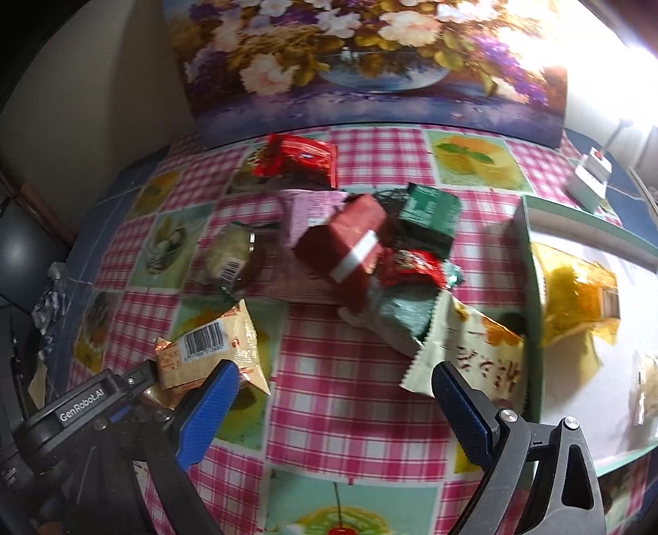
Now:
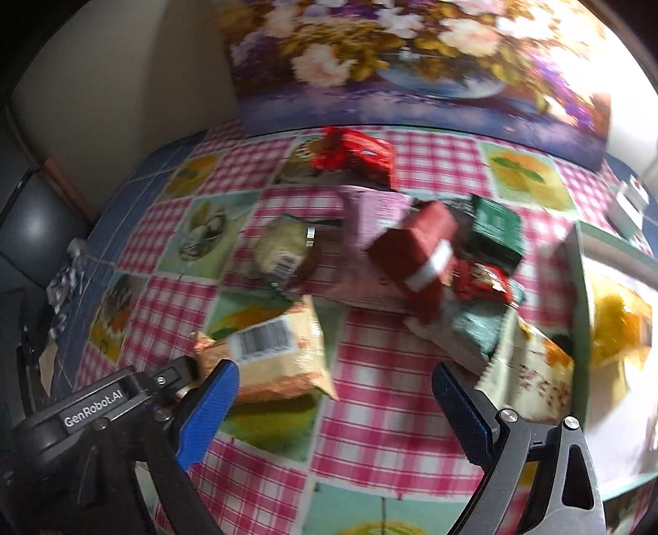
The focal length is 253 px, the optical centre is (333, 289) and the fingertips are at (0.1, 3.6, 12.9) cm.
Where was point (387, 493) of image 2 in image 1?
[337, 478]
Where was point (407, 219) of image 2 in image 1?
[335, 214]
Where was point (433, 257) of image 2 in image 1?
[355, 248]
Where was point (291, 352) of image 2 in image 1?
[224, 351]
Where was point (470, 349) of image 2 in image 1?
[401, 334]
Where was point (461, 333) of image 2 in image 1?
[389, 319]
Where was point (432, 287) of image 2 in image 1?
[354, 277]
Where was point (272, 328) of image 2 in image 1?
[209, 330]
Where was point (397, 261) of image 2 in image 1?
[321, 255]
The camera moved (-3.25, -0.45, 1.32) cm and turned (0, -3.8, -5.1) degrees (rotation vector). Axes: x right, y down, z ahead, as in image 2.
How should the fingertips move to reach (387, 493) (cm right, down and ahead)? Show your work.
In image 1: (337, 478)
Lens distortion: too large to triangulate
Depth ≈ 11.7 cm
Right of the camera ≈ 3.3 cm
Down from the camera ≈ 12.6 cm
From the fingertips = (right, down, depth) − fingertips = (3.3, 12.6, 11.7) − (0.1, 3.6, 12.9) = (3.2, 9.0, -1.2) cm
Between the fingers? no
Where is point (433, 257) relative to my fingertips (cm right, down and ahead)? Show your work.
In image 1: (355, 248)
Lens distortion: too large to triangulate
Depth ≈ 13.5 cm
Right of the camera ≈ 5.7 cm
Down from the camera ≈ -1.9 cm
From the fingertips = (right, down, depth) − fingertips = (5.7, -1.9, 13.5) − (0.1, 3.6, 12.9) = (5.6, -5.5, 0.6) cm
Between the fingers? no
